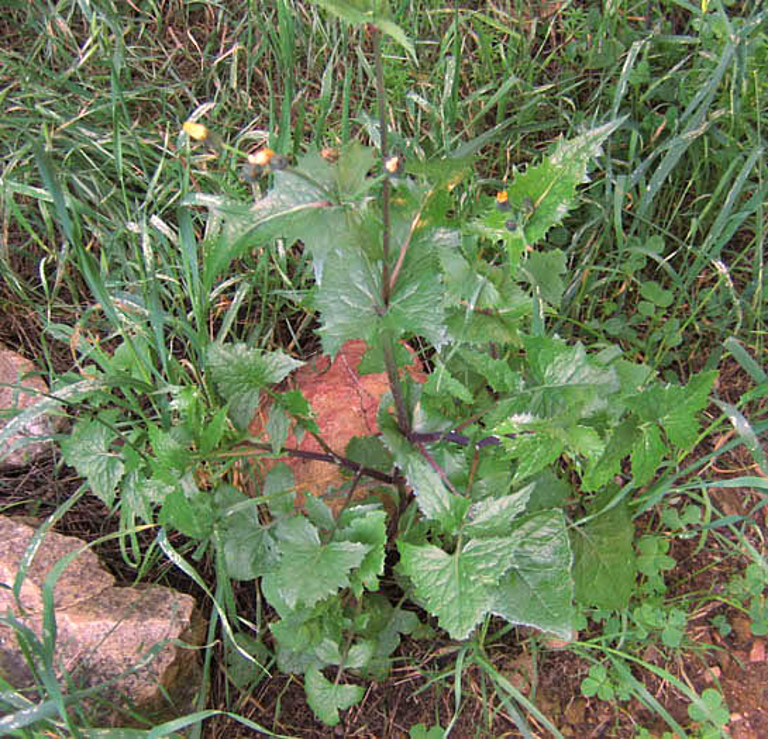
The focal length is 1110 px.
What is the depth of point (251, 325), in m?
1.08
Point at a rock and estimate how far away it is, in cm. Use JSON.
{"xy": [333, 417], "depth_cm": 103.3}
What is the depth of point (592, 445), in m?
0.77
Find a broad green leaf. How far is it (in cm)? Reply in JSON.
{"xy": [544, 193], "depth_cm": 79.5}
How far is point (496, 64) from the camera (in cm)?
113.1
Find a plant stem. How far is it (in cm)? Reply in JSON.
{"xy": [385, 245], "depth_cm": 76.5}
